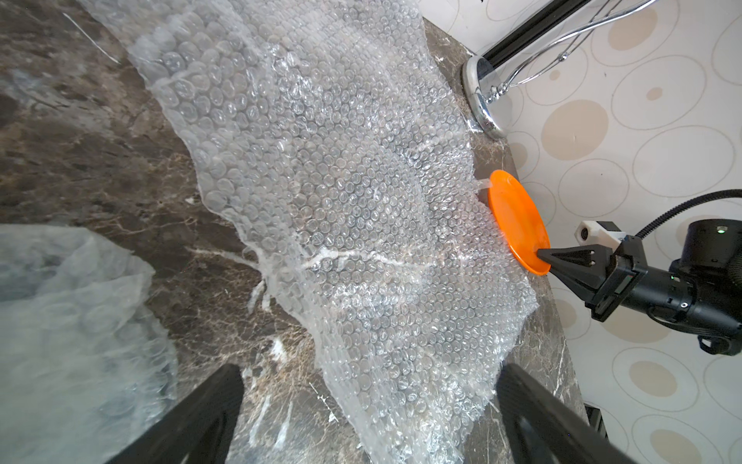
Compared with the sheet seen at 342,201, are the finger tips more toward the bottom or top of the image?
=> The finger tips are nearer the bottom of the image than the sheet seen at 342,201.
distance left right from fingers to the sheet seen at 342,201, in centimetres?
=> 2.2 centimetres to the left, more or less.
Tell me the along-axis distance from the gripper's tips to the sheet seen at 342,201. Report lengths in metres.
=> Around 0.147 metres forward.
